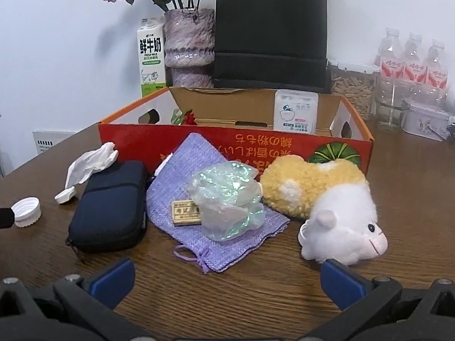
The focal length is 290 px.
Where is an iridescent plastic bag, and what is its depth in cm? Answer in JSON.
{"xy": [227, 193], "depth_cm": 22.2}
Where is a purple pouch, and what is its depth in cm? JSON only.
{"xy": [194, 155], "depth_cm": 29.9}
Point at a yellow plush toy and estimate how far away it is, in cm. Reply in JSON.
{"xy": [293, 183], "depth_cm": 25.5}
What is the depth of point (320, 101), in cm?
47.5
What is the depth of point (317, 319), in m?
0.181
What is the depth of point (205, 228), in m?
0.236
